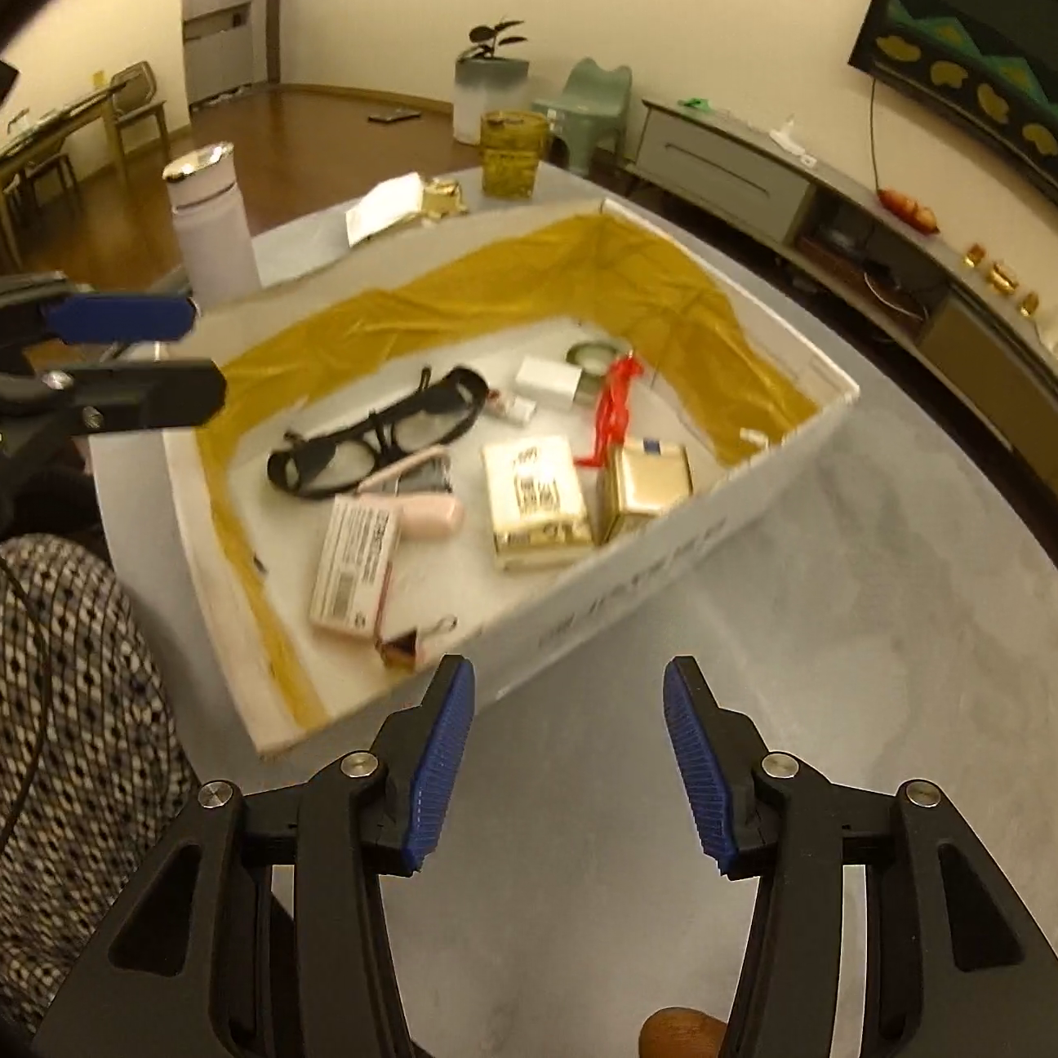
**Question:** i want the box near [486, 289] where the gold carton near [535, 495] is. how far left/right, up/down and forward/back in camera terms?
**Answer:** 3.8 centimeters to the right / 14.8 centimeters down / 3.8 centimeters back.

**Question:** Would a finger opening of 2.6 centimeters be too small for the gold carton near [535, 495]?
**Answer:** Yes.

